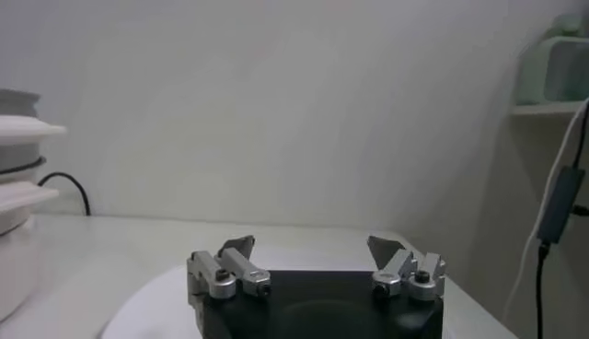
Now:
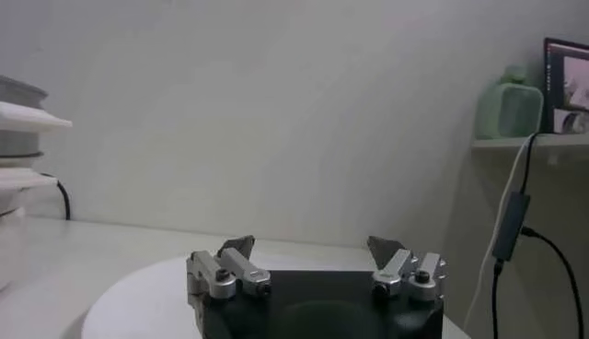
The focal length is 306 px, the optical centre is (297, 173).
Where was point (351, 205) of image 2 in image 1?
[376, 185]
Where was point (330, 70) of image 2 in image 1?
[349, 38]
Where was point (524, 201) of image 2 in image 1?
[577, 176]
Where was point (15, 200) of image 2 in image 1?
[19, 215]
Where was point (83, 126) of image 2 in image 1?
[91, 119]
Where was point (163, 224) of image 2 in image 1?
[182, 214]
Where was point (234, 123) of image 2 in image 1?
[246, 105]
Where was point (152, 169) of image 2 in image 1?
[165, 160]
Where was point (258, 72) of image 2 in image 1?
[268, 46]
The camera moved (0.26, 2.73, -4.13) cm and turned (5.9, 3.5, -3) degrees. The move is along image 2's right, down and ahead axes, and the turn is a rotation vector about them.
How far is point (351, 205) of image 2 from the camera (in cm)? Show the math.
In image 1: (376, 185)
Lens distortion: small
Without the rotation = (376, 185) rotated by (-5.9, -3.5, 3) degrees = (355, 220)
Shift in y = 220 − 205 = 15 px
Pixels from centre = 220 − 173 = 47 px
Depth = (focal length × move down − pixels from centre × move ahead) ÷ shift = (306 × 2.73 − 47 × (-4.13)) ÷ 15 = (835.38 − (-194.11)) ÷ 15 = 1029.49 ÷ 15 = 68.6 cm
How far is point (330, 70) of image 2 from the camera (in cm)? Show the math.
In image 1: (349, 38)
Lens distortion: small
Without the rotation = (349, 38) rotated by (-5.9, -3.5, 3) degrees = (334, 77)
Shift in y = 77 − 70 = 7 px, too small to triangulate
Depth ≈ 63.8 cm
